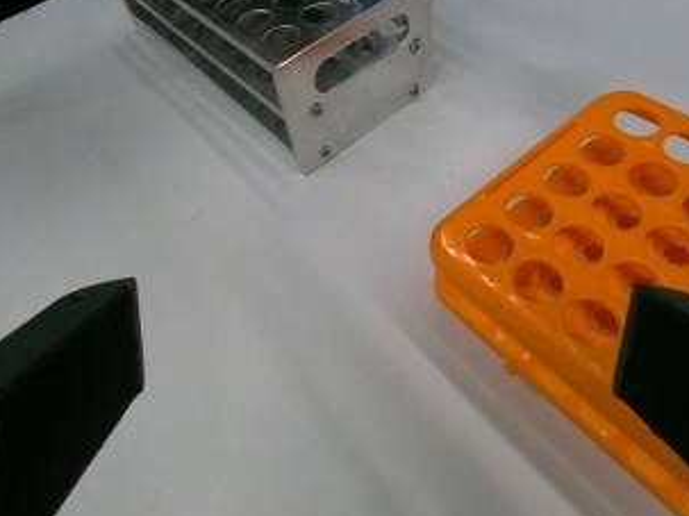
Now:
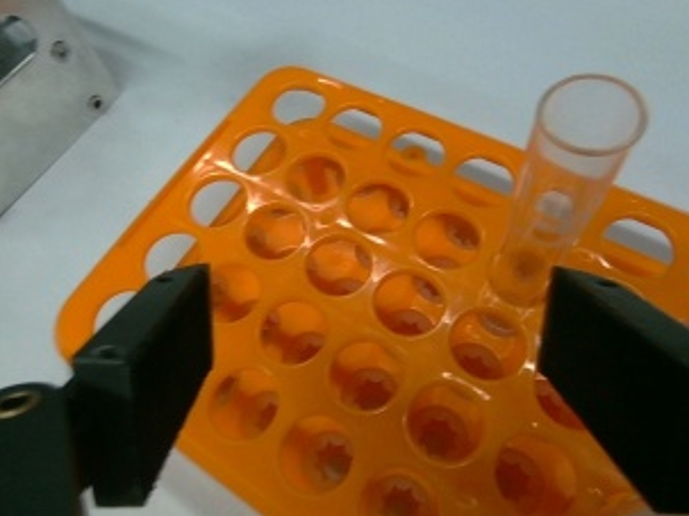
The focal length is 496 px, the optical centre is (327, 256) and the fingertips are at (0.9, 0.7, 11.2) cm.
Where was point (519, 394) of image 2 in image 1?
out of view
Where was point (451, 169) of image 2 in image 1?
out of view
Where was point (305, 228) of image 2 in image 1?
[642, 212]
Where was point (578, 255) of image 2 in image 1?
out of view
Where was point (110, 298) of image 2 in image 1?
[477, 227]
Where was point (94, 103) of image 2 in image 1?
[413, 90]
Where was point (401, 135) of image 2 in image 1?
out of view
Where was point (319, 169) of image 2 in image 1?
[652, 173]
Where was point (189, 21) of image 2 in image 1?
[493, 41]
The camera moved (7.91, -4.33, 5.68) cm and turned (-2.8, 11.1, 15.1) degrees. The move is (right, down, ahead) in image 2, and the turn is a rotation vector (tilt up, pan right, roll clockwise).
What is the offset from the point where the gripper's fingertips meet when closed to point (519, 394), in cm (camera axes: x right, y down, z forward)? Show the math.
Match in image 1: out of view, so can't triangulate
Depth ≈ 11.8 cm
Right of the camera = (x − centre x) × depth / focal length = (519 − 327) × 11.8 / 496 = 4.6 cm
Down from the camera = (y − centre y) × depth / focal length = (394 − 256) × 11.8 / 496 = 3.3 cm
From the fingertips = (right, down, depth) − fingertips = (4.6, 3.3, 11.8) − (0.9, 0.7, 11.2) = (3.7, 2.6, 0.6) cm
Between the fingers? no
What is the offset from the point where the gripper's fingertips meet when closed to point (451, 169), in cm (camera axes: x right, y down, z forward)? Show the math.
Match in image 1: out of view, so can't triangulate
Depth ≈ 14.9 cm
Right of the camera = (x − centre x) × depth / focal length = (451 − 327) × 14.9 / 496 = 3.7 cm
Down from the camera = (y − centre y) × depth / focal length = (169 − 256) × 14.9 / 496 = -2.6 cm
From the fingertips = (right, down, depth) − fingertips = (3.7, -2.6, 14.9) − (0.9, 0.7, 11.2) = (2.8, -3.3, 3.7) cm
Between the fingers? no
